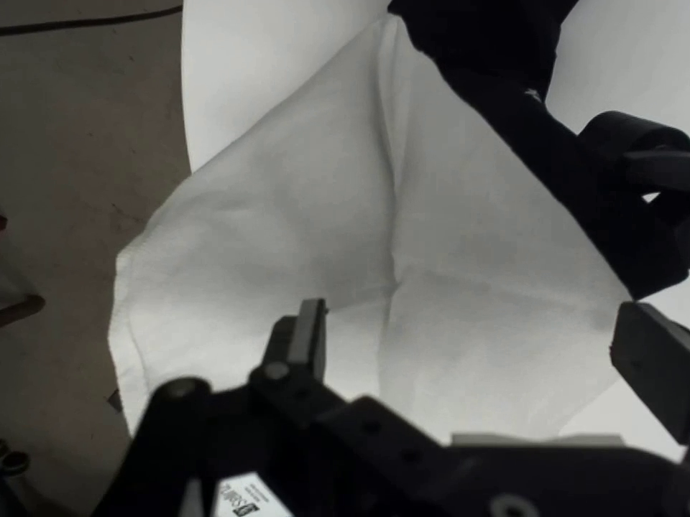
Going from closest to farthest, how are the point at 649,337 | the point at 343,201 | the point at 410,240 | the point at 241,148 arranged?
the point at 649,337 < the point at 410,240 < the point at 343,201 < the point at 241,148

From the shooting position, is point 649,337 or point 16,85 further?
point 16,85

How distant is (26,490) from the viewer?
1.95 m

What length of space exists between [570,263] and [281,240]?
0.12 meters

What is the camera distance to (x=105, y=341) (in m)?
1.61

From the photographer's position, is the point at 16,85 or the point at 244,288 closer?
the point at 244,288

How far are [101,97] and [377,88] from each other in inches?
50.47

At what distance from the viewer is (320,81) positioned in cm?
23.8

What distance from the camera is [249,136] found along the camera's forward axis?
9.75 inches

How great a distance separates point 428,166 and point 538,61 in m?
0.21

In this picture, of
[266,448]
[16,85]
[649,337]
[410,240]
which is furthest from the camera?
[16,85]

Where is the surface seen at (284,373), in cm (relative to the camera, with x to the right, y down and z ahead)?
(-1.3, 2.5, 11.3)

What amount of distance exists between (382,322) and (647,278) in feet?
0.31

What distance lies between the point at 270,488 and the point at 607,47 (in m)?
0.40

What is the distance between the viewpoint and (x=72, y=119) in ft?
4.41

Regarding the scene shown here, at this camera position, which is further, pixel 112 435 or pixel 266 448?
pixel 112 435

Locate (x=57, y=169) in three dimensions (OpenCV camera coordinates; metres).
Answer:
(-0.746, -0.233, 1.408)

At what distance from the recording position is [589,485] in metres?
0.09

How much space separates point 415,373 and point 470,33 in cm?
26.5

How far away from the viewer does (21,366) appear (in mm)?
1708

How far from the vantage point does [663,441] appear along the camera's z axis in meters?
0.49

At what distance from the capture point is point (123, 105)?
1.30m

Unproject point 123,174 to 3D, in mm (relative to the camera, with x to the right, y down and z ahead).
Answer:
(-567, -215, 1380)
